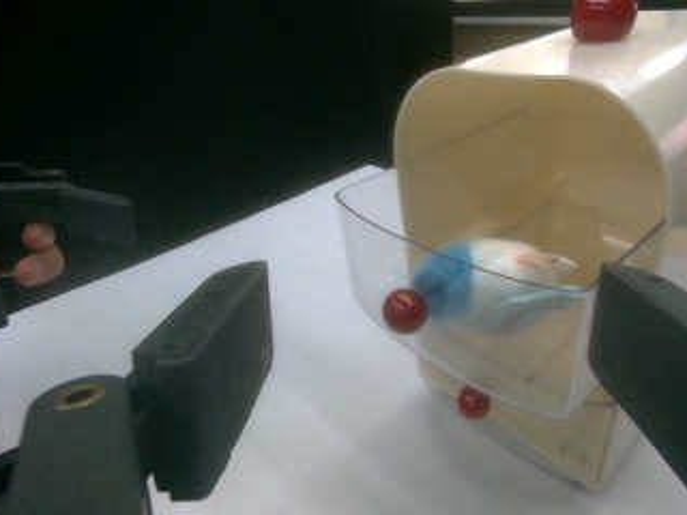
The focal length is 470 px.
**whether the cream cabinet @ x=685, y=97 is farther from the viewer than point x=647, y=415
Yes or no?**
Yes

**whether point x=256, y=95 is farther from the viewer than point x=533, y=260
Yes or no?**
Yes

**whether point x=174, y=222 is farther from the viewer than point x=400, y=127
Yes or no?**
Yes

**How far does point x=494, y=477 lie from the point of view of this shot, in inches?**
10.1

